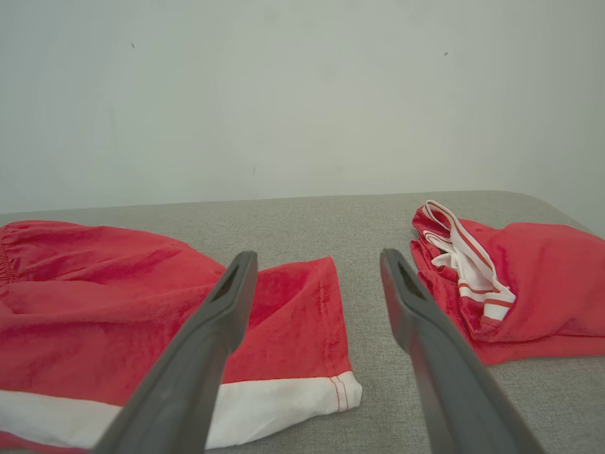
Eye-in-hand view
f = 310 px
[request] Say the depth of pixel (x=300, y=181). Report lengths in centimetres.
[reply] Pixel (x=300, y=181) sits about 66.0 cm away.
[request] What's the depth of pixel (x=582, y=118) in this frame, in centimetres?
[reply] Depth: 55.8 cm.
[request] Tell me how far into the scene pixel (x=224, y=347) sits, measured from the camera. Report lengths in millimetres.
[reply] It's 79 mm away.
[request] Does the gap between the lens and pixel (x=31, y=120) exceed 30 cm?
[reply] Yes
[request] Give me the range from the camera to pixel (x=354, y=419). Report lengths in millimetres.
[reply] Looks like 184 mm.
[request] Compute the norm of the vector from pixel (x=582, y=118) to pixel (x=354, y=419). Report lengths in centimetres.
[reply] Best guess: 72.8 cm.
